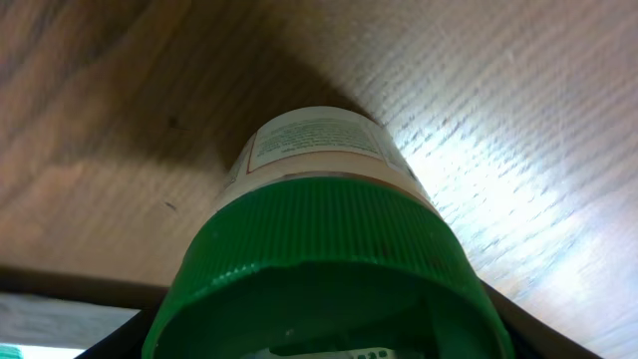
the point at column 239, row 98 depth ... 0.12 meters.
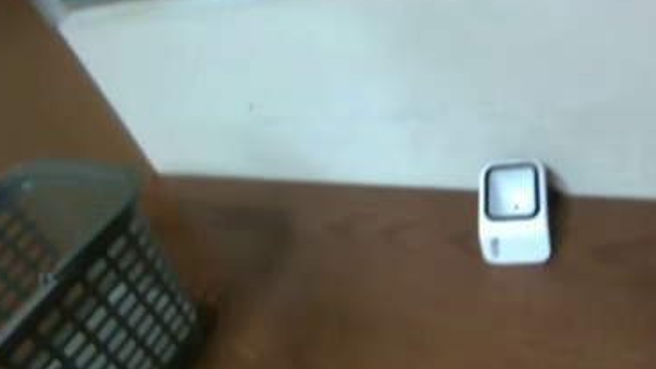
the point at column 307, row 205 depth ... 1.02 meters.
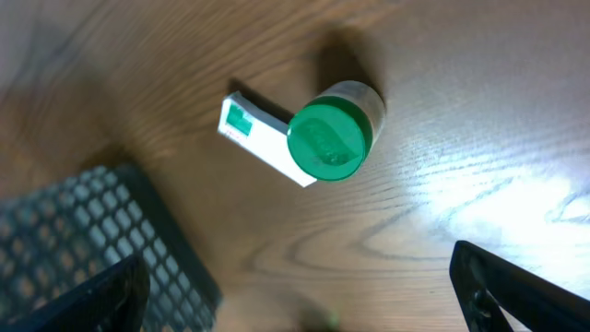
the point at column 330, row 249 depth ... 0.39 meters.
